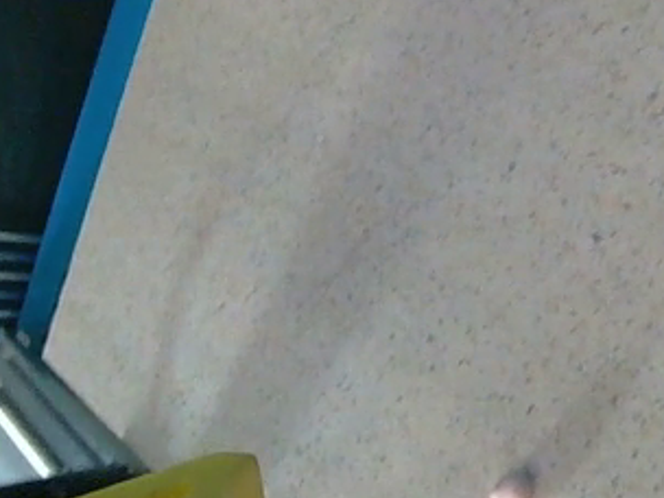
[request] How far does the camera sit from pixel (57, 125), in millimetres? No need to be exact. Say it as you would aloud.
[reply] Seven hundred ninety-four millimetres
[request] Pixel (57, 245): less than 300 millimetres from camera?
[reply] Nope
[request] How far off is pixel (119, 182) from whoever took this picture, in millimetres? No need to be exact. Say it as you would aloud.
[reply] Seven hundred twenty millimetres
[request] What is the depth value of pixel (518, 173), in millimetres? No need to be exact. Say it as you would aloud.
[reply] Four hundred forty-two millimetres
[request] How far does pixel (64, 156) lie from the point of view of this shot, in millimetres? No need to be exact. Say it as you would aloud.
[reply] Eight hundred nine millimetres
